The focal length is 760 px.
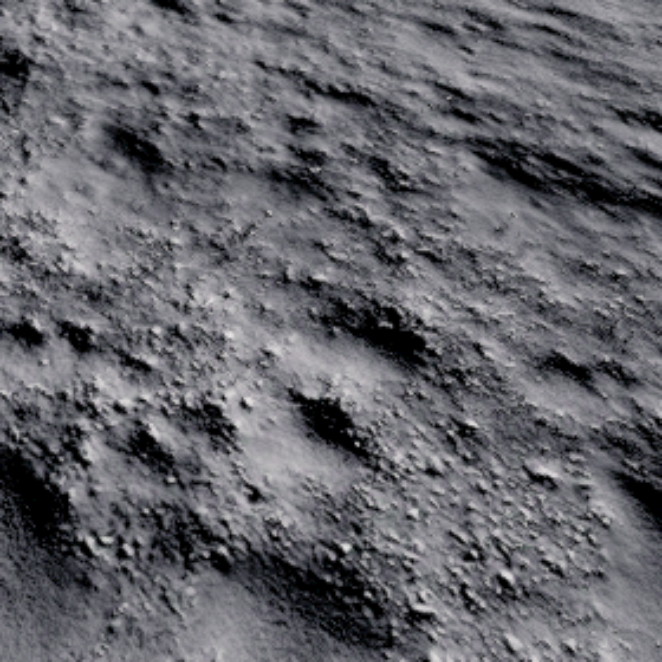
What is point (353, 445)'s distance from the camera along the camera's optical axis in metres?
5.30

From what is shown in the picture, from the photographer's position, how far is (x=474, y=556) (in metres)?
4.87

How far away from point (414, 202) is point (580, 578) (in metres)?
3.82

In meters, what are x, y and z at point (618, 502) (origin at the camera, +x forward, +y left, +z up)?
(5.32, -1.88, -1.06)

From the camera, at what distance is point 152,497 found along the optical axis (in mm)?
4774

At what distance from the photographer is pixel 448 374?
591cm

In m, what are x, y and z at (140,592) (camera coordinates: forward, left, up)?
(4.39, 1.03, -1.35)

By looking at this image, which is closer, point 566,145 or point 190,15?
point 566,145

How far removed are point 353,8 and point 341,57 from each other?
219 centimetres

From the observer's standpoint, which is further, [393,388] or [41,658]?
[393,388]

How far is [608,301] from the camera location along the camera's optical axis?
6827 millimetres

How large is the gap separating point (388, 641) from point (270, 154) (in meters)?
4.91

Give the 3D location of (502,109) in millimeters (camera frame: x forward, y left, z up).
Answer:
(9254, -2171, 2814)

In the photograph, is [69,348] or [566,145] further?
[566,145]

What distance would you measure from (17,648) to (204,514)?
115cm

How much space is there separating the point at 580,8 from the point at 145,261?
10342 millimetres

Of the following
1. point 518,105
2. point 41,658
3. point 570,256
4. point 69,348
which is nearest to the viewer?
point 41,658

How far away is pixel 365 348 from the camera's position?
5.98m

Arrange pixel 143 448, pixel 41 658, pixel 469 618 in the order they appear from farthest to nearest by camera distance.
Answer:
pixel 143 448, pixel 469 618, pixel 41 658

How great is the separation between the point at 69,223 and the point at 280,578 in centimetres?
361

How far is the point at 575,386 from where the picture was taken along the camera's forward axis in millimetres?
6012

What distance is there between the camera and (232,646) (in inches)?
169

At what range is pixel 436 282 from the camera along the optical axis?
6.65 metres
